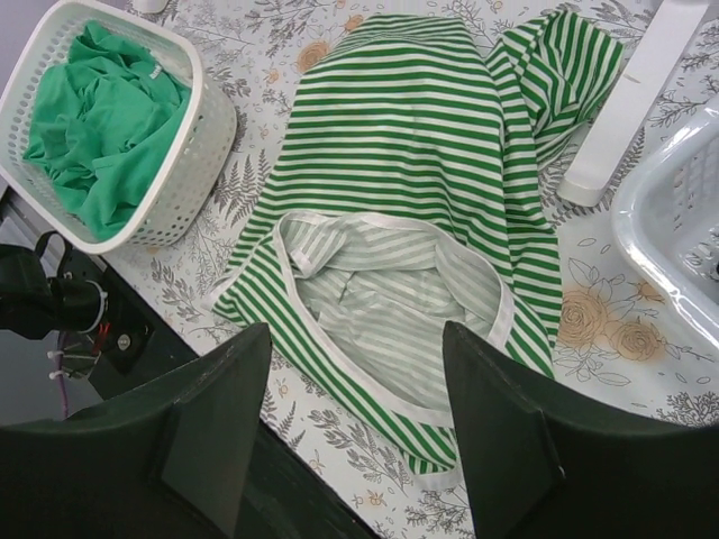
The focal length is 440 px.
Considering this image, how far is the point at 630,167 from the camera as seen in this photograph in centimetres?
32.5

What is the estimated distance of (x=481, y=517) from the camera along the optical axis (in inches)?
4.02

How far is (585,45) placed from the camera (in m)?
0.33

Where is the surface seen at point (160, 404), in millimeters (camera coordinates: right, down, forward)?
(-35, 23, 77)

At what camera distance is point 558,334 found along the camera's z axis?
32.8 centimetres

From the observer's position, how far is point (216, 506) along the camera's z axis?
0.09 metres

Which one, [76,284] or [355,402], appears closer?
[355,402]

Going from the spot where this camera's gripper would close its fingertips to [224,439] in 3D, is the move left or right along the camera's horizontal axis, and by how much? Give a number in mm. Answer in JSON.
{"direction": "left", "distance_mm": 29}

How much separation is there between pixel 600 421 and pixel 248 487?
1.392 ft

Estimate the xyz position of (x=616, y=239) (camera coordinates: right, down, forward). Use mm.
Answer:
(135, -18, 231)

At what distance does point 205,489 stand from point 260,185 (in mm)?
417

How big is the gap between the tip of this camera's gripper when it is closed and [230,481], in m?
0.06

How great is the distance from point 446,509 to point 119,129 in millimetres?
515

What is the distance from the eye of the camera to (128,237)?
1.384 feet

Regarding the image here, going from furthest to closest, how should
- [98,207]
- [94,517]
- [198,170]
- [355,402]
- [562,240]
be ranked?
1. [198,170]
2. [98,207]
3. [355,402]
4. [562,240]
5. [94,517]

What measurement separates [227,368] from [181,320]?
427 millimetres

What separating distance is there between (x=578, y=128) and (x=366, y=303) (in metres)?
0.22

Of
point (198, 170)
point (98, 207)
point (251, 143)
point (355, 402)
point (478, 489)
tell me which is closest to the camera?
point (478, 489)

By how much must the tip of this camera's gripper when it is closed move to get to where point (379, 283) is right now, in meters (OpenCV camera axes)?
(0.019, -0.011, 0.249)

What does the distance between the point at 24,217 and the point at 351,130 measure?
58.5 cm

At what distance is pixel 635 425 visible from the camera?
64mm

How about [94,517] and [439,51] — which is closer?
[94,517]

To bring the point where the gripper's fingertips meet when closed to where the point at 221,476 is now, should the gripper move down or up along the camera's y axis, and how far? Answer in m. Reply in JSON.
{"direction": "down", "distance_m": 0.026}

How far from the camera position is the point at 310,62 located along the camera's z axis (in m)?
0.47

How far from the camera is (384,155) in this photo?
1.208 ft

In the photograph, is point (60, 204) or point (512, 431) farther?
point (60, 204)

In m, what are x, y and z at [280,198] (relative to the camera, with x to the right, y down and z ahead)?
(-0.077, -0.074, 0.428)
